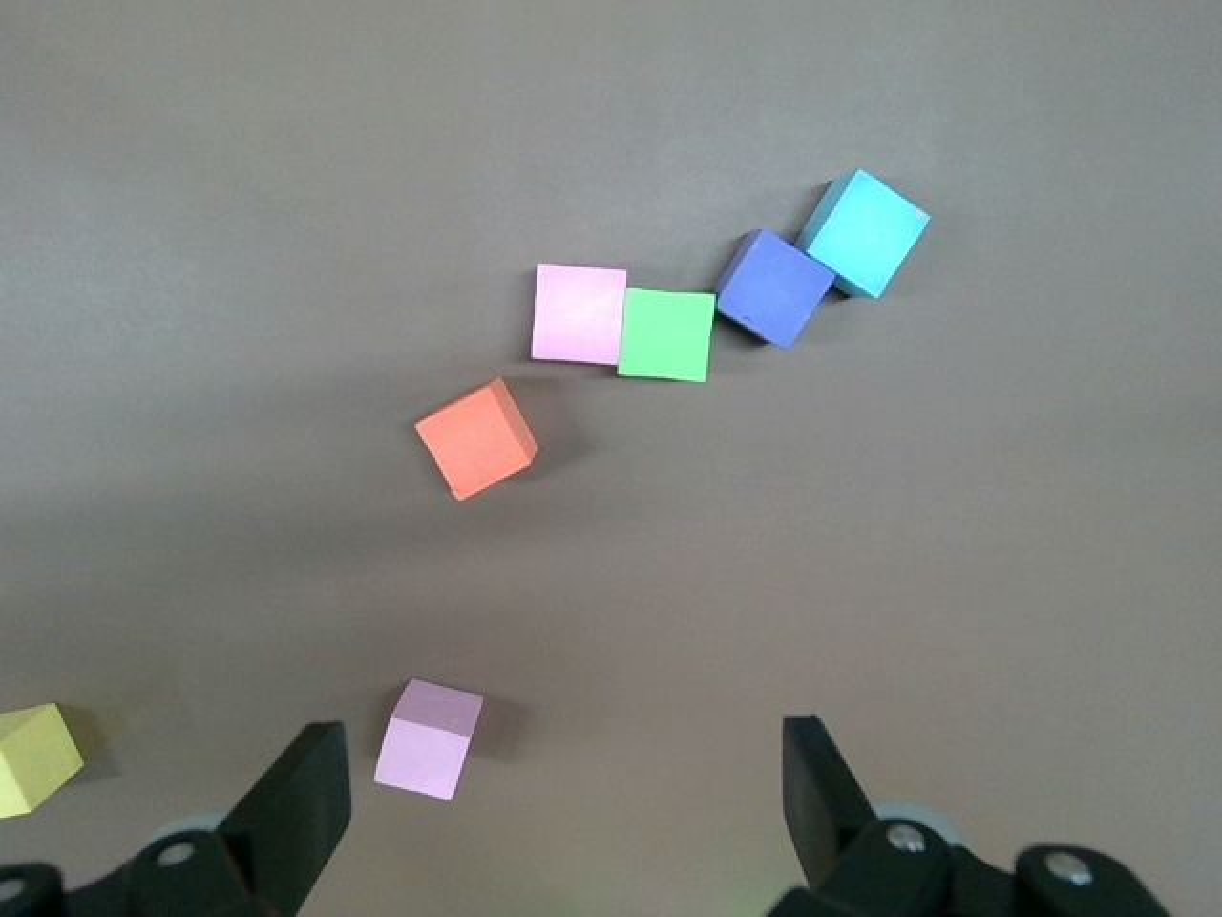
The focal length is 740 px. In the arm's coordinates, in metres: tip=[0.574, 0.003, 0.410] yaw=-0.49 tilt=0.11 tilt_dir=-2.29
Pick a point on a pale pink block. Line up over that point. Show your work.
Pale pink block: at (579, 300)
Where the gripper would land: (610, 418)
Offset right in the picture: about -0.017 m
Offset up in the picture: about 0.089 m
Picture right, in the arm's axes = (cos(yaw), sin(yaw)) = (cos(-0.49), sin(-0.49)) = (0.882, -0.471)
Picture up, in the arm's axes = (-sin(yaw), cos(yaw)) = (0.471, 0.882)
Move = offset right * picture right + offset up * picture up = -0.017 * (0.882, -0.471) + 0.089 * (0.471, 0.882) = (0.027, 0.087) m
New position = tip + move = (0.574, 0.003) + (0.027, 0.087) = (0.601, 0.090) m
Length of the move = sqrt(0.027^2 + 0.087^2) = 0.091 m
Already lined up (within 0.02 m)? 0.091 >= 0.02, so no
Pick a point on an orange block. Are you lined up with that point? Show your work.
Orange block: at (482, 440)
Where the gripper would land: (610, 418)
Offset right in the picture: about -0.086 m
Offset up in the picture: about -0.004 m
Picture right, in the arm's axes = (cos(yaw), sin(yaw)) = (cos(-0.49), sin(-0.49)) = (0.882, -0.471)
Picture up, in the arm's axes = (-sin(yaw), cos(yaw)) = (0.471, 0.882)
Move = offset right * picture right + offset up * picture up = -0.086 * (0.882, -0.471) + (-0.004) * (0.471, 0.882) = (-0.078, 0.037) m
New position = tip + move = (0.574, 0.003) + (-0.078, 0.037) = (0.496, 0.040) m
Length of the move = sqrt((-0.078)^2 + 0.037^2) = 0.086 m
Lined up (within 0.02 m)? 0.086 >= 0.02, so no
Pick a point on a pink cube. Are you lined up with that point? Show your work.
Pink cube: at (430, 730)
Where the gripper would land: (610, 418)
Offset right in the picture: about -0.139 m
Offset up in the picture: about -0.232 m
Picture right, in the arm's axes = (cos(yaw), sin(yaw)) = (cos(-0.49), sin(-0.49)) = (0.882, -0.471)
Picture up, in the arm's axes = (-sin(yaw), cos(yaw)) = (0.471, 0.882)
Move = offset right * picture right + offset up * picture up = -0.139 * (0.882, -0.471) + (-0.232) * (0.471, 0.882) = (-0.232, -0.139) m
New position = tip + move = (0.574, 0.003) + (-0.232, -0.139) = (0.342, -0.136) m
Length of the move = sqrt((-0.232)^2 + (-0.139)^2) = 0.270 m
Lined up (within 0.02 m)? 0.270 >= 0.02, so no
